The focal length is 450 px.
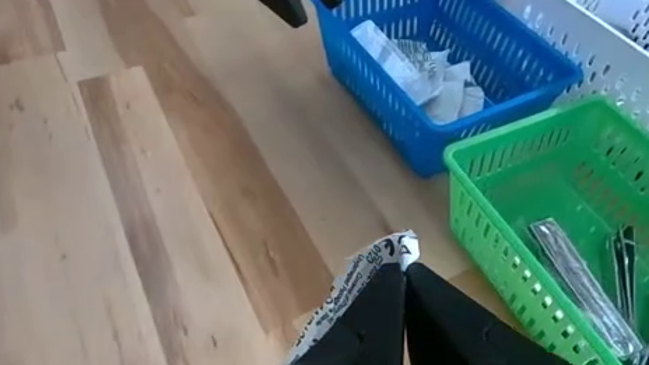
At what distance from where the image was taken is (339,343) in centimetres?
6.6

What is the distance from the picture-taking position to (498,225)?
0.191 metres

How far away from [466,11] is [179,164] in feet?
0.734

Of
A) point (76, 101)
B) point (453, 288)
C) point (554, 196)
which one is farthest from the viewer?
point (76, 101)

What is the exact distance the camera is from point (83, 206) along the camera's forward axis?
26.6 cm

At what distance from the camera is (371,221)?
260 millimetres

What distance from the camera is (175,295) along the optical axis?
0.760 ft

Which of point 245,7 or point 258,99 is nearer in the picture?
point 258,99

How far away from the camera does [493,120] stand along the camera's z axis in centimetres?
23.9

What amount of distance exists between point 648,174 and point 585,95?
0.062 m

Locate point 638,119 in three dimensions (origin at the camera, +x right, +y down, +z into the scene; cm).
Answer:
(17.3, -3.5, 23.6)

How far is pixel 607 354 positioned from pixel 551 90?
150mm

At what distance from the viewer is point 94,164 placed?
11.29 inches

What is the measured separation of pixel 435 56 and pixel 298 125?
0.386ft

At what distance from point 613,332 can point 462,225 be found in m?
0.085

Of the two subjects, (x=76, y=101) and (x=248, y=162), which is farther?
(x=76, y=101)

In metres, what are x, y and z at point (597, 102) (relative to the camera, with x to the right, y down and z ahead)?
(0.152, -0.044, 0.241)

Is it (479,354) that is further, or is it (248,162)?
(248,162)

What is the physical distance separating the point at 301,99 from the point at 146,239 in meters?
0.140

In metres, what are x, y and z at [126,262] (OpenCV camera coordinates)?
(-0.102, 0.042, 0.244)

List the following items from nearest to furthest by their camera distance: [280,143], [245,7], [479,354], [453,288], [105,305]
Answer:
[479,354] → [453,288] → [105,305] → [280,143] → [245,7]

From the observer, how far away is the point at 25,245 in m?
0.250

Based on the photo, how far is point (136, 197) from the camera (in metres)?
0.271
